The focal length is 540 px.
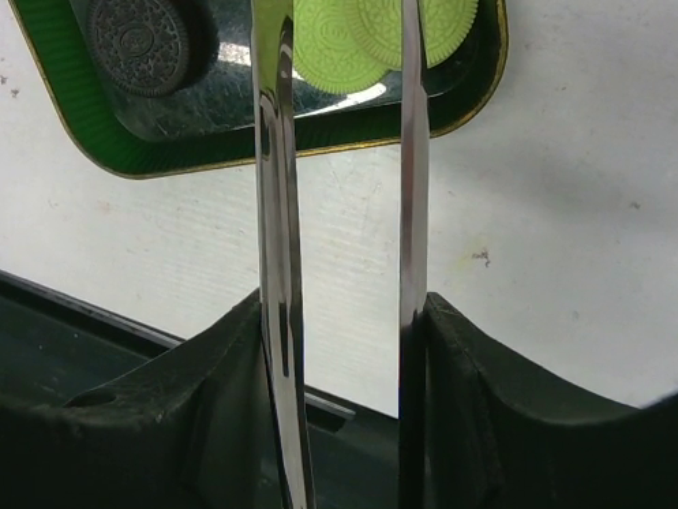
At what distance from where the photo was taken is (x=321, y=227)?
24.1 cm

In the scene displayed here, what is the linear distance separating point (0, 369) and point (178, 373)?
354 mm

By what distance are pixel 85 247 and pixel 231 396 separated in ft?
0.773

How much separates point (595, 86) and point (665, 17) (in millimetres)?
29

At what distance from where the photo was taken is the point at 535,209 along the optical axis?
0.207m

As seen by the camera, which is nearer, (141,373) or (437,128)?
(141,373)

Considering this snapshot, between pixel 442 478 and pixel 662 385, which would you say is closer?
pixel 442 478

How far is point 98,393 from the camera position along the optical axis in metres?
0.077

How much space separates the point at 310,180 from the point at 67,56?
11.3cm

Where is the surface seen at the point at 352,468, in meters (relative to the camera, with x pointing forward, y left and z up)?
(0.312, -0.008, -0.123)

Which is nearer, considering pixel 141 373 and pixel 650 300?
pixel 141 373

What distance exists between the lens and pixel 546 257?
0.215 meters

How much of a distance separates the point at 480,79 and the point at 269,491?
0.915ft

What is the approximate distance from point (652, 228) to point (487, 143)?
0.070 meters

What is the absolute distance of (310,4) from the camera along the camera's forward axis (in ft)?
0.603

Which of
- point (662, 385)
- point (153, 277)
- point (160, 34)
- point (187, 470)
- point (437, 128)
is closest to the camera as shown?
point (187, 470)

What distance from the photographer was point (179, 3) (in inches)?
7.85

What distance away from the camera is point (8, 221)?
0.300 metres

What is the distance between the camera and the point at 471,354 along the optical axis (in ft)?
0.313

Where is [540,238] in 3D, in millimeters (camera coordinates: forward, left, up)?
(212, -81, 7)

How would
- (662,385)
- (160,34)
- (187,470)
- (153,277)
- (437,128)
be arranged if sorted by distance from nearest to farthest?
(187,470) → (437,128) → (160,34) → (662,385) → (153,277)

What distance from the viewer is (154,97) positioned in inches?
8.51

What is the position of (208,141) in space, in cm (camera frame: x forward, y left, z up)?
(22.7, 5.5, 4.8)
